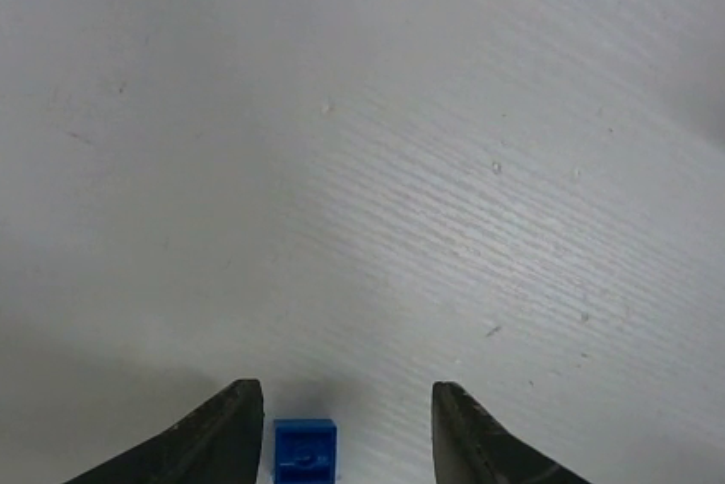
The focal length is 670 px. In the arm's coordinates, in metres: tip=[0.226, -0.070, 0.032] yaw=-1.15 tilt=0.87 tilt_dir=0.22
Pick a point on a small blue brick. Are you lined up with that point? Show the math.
Small blue brick: at (303, 440)
Going straight down, the gripper lands at: (333, 378)
Error right in the picture ~ -0.009 m
Error up in the picture ~ -0.016 m
Picture right, in the arm's axes = (cos(yaw), sin(yaw)) = (cos(-1.15), sin(-1.15)) = (0.408, -0.913)
Picture up, in the arm's axes = (-sin(yaw), cos(yaw)) = (0.913, 0.408)
Move = error right * picture right + error up * picture up = -0.009 * (0.408, -0.913) + (-0.016) * (0.913, 0.408) = (-0.018, 0.002) m
Goal = tip + move = (0.226, -0.070) + (-0.018, 0.002) = (0.208, -0.068) m
Distance to move = sqrt((-0.018)**2 + 0.002**2) = 0.018 m
Lined up (within 0.02 m)? 0.018 < 0.02, so yes
